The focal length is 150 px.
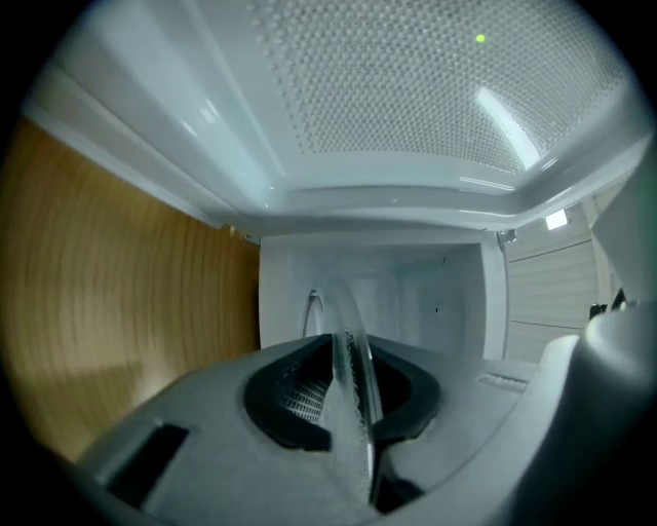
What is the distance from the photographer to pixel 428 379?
0.047 metres

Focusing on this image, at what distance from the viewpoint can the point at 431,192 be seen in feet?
0.204

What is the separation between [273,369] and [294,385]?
15 mm

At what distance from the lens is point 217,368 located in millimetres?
54

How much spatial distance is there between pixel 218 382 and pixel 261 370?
1.9cm

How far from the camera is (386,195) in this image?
64mm

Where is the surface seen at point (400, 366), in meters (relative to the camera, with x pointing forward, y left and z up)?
(0.059, -0.031, -0.048)

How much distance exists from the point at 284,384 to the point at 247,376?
1.7 cm

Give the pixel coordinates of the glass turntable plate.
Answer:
(348, 340)

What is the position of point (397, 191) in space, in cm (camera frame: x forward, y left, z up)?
(6.4, -2.9, 3.1)

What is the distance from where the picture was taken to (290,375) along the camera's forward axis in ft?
0.198

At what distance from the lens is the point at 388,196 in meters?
0.064

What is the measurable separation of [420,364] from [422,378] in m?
0.010

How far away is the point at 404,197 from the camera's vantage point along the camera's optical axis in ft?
0.207

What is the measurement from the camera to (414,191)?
6.3 cm
